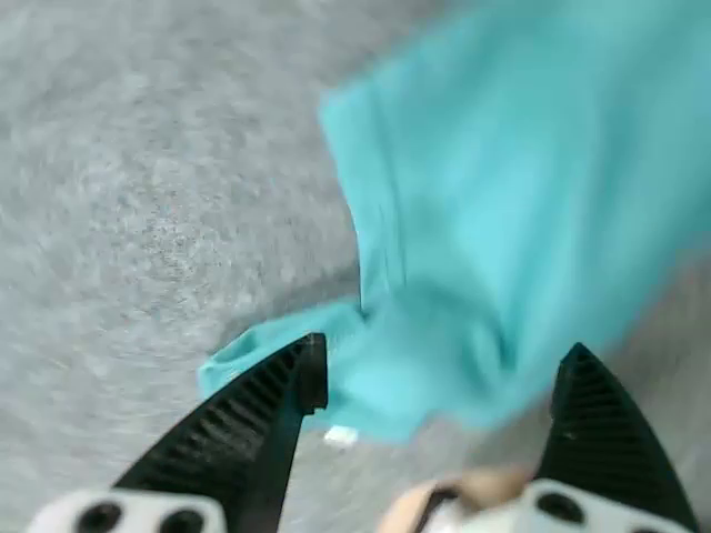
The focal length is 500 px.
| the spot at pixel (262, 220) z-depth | 8.1 in |
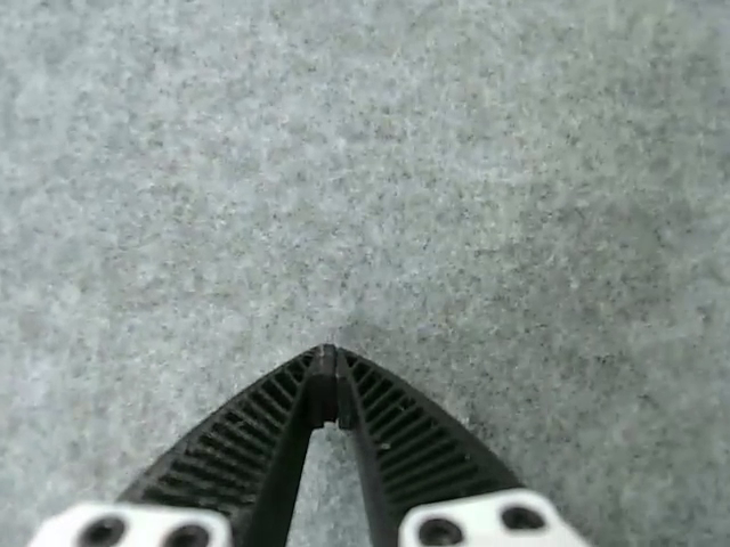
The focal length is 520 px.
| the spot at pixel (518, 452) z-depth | 4.9 in |
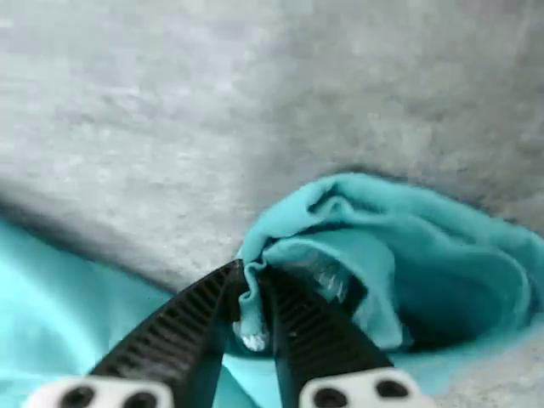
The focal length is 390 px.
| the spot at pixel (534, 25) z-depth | 3.3 in |
